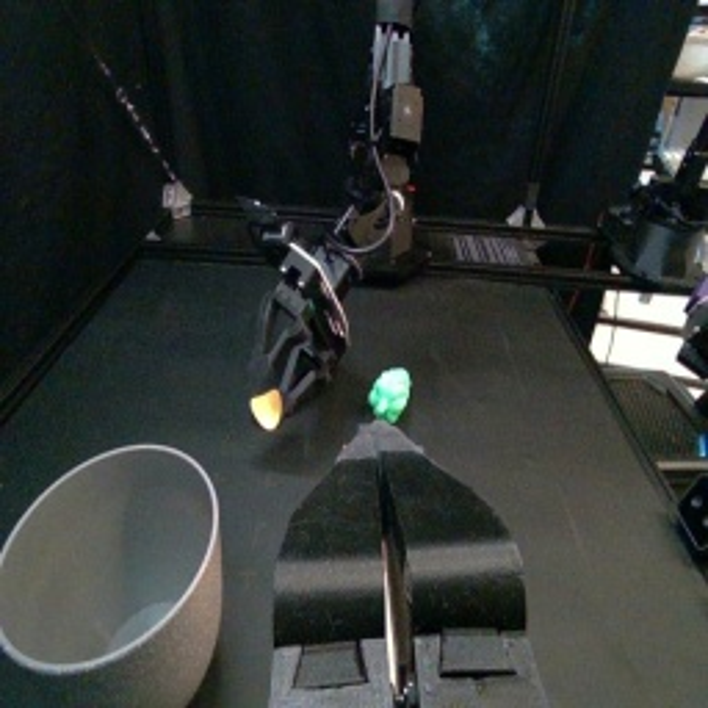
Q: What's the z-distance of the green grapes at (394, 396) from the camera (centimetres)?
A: 47.4 cm
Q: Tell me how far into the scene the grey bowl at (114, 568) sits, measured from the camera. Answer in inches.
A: 11.8 in
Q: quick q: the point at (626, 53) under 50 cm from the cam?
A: nope
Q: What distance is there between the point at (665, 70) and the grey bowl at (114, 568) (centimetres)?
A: 100.8 cm
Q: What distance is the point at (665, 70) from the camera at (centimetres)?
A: 77.9 cm
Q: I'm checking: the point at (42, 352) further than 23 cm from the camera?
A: yep
